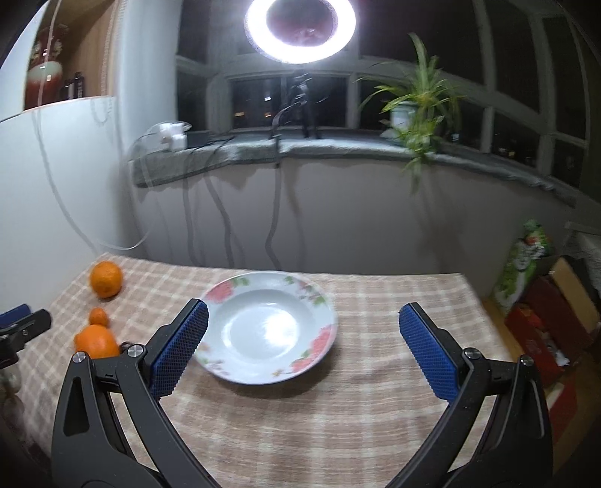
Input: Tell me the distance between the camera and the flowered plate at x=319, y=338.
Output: About 24.5 cm from the camera.
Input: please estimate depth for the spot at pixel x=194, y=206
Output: Depth: 54.1 cm.
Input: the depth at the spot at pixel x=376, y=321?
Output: Somewhere near 29.4 cm.
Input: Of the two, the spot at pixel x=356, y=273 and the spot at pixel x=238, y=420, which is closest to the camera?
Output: That's the spot at pixel x=238, y=420.
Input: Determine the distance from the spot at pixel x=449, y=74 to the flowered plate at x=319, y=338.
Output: Roughly 145.9 cm in a straight line.
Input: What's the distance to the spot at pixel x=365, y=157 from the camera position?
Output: Roughly 45.4 cm.
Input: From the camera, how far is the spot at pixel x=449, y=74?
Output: About 86.6 cm from the camera.
